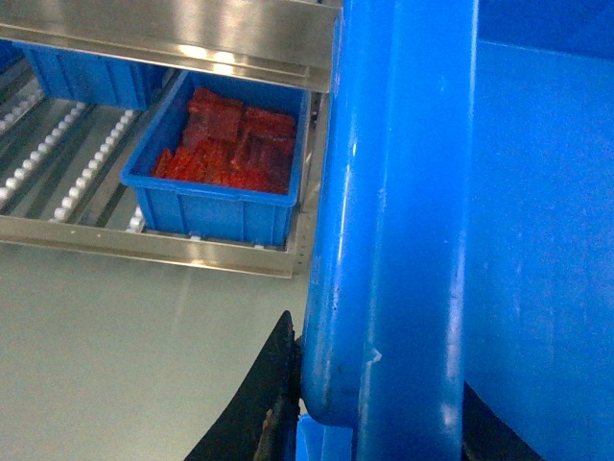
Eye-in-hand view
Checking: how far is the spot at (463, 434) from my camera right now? 63 mm.
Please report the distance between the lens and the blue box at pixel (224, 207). 822 mm.
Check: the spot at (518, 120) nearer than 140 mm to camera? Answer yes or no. No.
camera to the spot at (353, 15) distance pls 74 mm.
